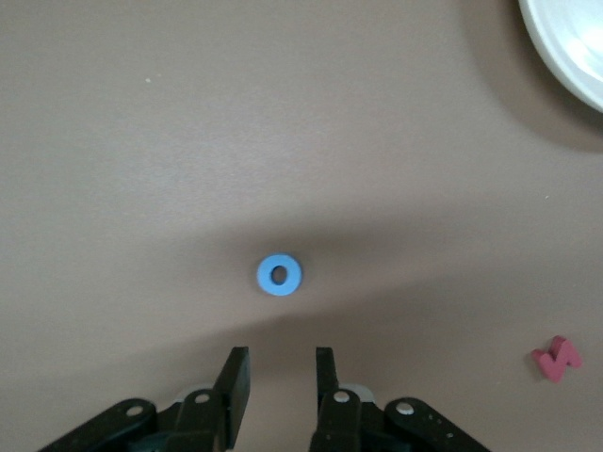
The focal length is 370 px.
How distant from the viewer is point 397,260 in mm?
228

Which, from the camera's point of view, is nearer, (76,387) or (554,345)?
(76,387)

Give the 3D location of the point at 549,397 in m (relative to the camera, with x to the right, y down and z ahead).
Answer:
(0.166, 0.114, 0.245)

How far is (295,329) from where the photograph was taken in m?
0.23

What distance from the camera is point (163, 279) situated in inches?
8.47

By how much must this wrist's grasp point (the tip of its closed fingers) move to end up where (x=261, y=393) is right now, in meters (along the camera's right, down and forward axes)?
(-0.016, 0.039, 0.062)

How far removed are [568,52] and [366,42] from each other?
0.12 m

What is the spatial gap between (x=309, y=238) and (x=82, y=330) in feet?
0.47

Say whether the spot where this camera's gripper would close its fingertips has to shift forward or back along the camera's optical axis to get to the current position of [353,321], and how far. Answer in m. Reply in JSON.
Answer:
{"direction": "forward", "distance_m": 0.064}

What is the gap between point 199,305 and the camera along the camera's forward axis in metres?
0.22

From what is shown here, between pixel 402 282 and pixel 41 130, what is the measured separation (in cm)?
22.8

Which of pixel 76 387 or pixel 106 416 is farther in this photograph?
pixel 76 387

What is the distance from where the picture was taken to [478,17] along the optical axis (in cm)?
21.8

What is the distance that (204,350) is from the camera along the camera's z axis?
221 millimetres

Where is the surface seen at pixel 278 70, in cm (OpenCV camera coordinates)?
(-1.5, -9.3, 21.1)

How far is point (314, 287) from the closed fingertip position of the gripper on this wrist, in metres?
0.07

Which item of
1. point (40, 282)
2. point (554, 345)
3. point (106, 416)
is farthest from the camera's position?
point (554, 345)

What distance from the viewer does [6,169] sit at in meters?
0.20

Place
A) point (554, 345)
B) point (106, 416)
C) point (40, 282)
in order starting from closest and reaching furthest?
1. point (106, 416)
2. point (40, 282)
3. point (554, 345)

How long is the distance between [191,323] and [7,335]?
4.14 inches

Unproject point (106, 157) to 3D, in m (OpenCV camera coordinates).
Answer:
(-0.112, -0.041, 0.206)

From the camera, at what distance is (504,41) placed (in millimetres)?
221

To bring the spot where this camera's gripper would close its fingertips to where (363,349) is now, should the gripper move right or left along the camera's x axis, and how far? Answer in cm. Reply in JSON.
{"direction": "right", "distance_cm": 4.8}

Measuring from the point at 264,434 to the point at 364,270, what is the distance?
0.398 feet

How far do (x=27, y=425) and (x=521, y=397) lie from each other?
311mm

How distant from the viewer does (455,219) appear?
0.23m
